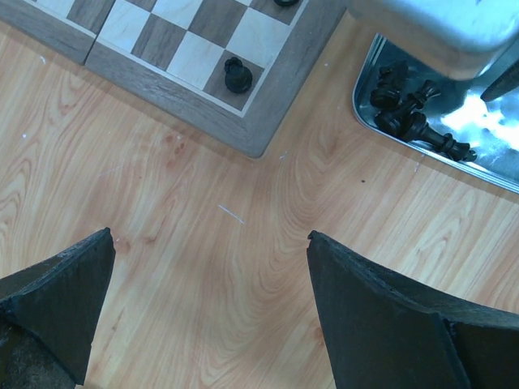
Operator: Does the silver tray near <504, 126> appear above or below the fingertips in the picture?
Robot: Above.
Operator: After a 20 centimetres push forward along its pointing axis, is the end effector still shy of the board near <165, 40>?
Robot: No.
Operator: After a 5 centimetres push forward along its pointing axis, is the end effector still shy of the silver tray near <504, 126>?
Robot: Yes.
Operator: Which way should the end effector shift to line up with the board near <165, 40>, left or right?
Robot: Left.
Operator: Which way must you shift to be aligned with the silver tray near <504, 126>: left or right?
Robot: Right.
